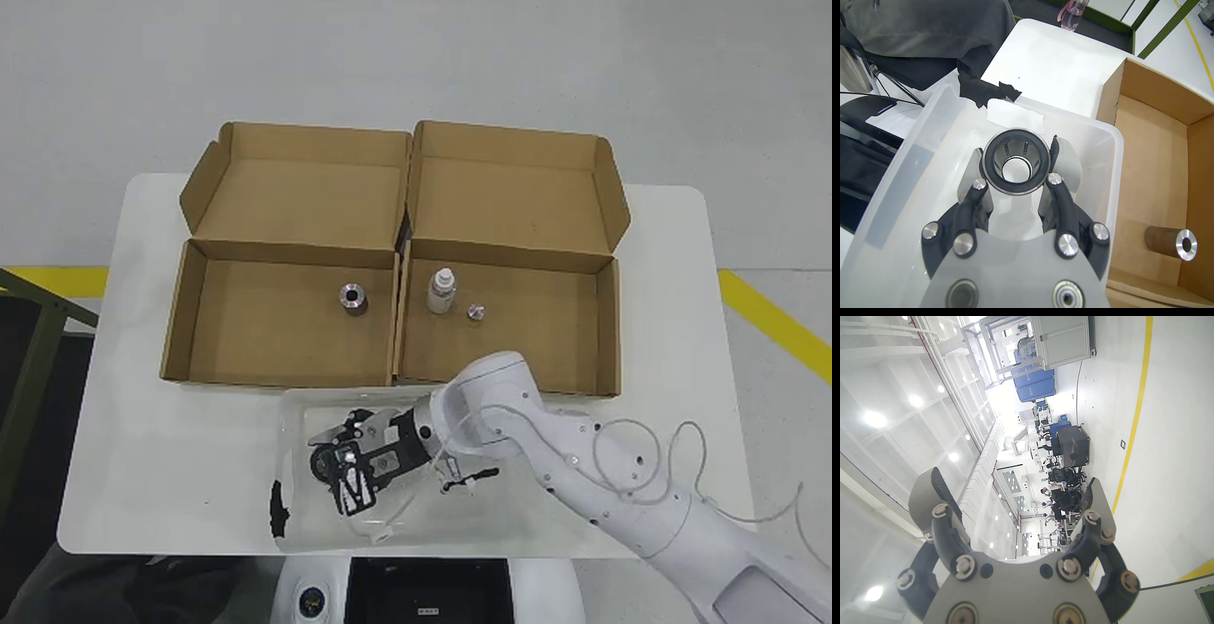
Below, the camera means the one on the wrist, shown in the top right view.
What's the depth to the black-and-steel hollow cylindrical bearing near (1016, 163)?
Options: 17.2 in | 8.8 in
8.8 in
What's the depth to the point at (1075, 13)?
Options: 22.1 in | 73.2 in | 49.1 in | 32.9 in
22.1 in
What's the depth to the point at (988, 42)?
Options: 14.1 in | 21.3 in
14.1 in
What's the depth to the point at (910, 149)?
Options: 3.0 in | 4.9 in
4.9 in
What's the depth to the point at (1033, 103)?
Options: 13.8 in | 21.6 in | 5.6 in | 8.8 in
5.6 in
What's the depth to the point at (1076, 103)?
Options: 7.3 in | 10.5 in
10.5 in
